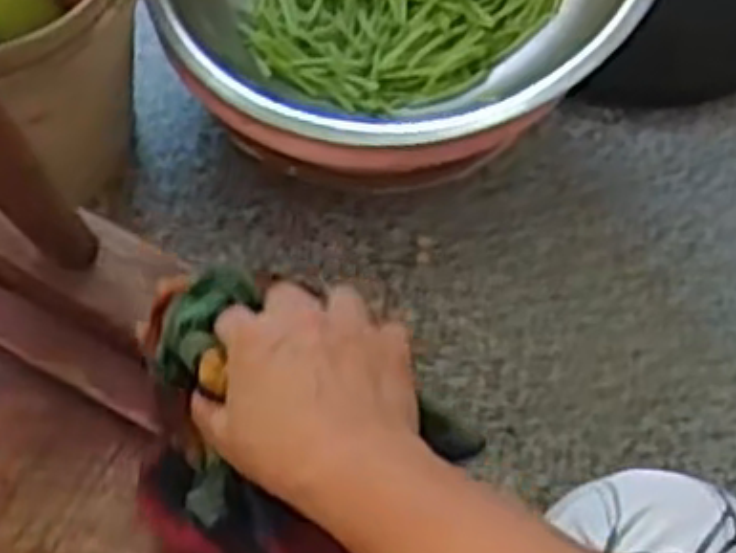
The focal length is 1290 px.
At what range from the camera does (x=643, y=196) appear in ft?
3.437

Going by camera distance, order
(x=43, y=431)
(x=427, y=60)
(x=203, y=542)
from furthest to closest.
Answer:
(x=427, y=60) > (x=43, y=431) > (x=203, y=542)

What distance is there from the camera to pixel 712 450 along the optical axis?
38.17 inches

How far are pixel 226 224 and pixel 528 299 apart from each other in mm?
238

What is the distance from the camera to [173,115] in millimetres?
1040

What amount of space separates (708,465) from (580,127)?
0.291 metres

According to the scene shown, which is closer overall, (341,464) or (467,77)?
(341,464)

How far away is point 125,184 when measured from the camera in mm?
1000

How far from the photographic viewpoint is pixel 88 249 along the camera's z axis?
62.2 cm

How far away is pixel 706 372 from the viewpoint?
3.272 feet

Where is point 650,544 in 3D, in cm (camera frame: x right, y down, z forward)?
(11.7, 11.1, 55.8)

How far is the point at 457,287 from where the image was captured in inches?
39.22

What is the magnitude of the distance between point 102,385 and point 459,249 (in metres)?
0.447

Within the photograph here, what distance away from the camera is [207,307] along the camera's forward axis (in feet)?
1.859

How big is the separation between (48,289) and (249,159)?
39.8 cm

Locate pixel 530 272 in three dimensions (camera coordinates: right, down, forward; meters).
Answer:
(0.124, -0.004, 1.007)

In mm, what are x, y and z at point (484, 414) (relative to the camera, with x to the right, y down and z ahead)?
(84, 99, 957)

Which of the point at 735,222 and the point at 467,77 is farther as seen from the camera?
the point at 735,222

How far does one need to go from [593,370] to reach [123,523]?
47.3cm

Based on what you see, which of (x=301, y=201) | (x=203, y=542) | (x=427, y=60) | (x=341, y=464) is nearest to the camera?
(x=341, y=464)

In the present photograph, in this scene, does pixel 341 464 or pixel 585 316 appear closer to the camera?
pixel 341 464

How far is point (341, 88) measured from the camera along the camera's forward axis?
3.026ft

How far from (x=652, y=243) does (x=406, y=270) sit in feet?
0.646
